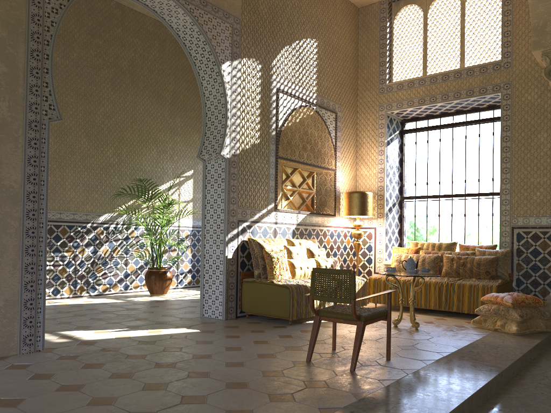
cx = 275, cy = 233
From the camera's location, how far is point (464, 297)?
9.87 m

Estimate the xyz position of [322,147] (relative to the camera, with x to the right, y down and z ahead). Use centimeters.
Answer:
(116, -210, 1172)

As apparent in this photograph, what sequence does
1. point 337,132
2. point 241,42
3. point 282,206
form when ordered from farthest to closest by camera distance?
point 337,132 > point 282,206 > point 241,42

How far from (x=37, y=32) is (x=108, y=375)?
4.58 meters

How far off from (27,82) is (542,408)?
7295mm

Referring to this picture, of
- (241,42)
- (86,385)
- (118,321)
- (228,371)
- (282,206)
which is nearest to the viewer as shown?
(86,385)

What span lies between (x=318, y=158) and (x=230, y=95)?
10.3 ft

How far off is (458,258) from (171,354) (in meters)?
6.98

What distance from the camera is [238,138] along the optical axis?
30.8ft

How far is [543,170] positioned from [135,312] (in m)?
9.15

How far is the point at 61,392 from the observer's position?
4699mm

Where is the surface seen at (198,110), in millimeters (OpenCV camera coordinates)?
(-2466, -3946, 15325)

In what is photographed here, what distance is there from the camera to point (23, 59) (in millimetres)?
6226

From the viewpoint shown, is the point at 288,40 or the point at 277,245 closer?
the point at 277,245

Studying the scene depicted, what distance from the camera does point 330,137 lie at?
12.0m

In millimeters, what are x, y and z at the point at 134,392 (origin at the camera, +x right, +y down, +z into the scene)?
(-1403, 1594, 4750)

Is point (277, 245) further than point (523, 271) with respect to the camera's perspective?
No

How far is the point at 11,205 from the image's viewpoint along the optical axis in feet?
20.1

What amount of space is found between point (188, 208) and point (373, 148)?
599 centimetres

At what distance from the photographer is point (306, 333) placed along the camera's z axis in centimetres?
800

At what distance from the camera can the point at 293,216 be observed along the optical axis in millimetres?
10806

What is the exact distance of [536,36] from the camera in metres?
9.34

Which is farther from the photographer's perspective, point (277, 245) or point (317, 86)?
point (317, 86)
